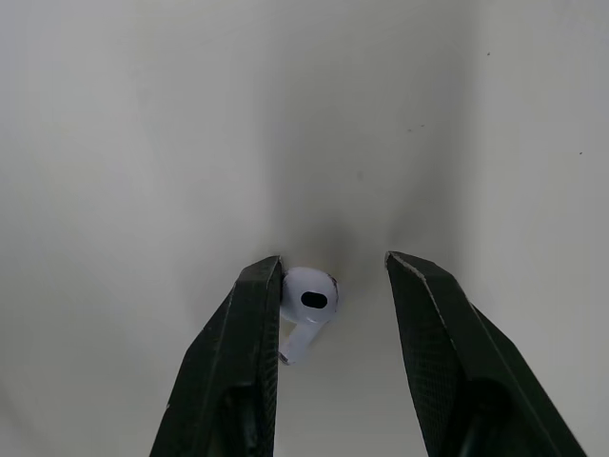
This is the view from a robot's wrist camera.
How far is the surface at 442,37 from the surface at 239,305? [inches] 2.8 inches
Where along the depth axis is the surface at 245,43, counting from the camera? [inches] 3.2 inches
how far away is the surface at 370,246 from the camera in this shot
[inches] 3.9 inches
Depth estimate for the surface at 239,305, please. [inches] 2.8 inches
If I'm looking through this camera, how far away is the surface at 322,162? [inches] 3.6 inches
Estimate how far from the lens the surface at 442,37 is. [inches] 3.2 inches
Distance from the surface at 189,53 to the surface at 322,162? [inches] 1.5 inches
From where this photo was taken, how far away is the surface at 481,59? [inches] 3.2 inches
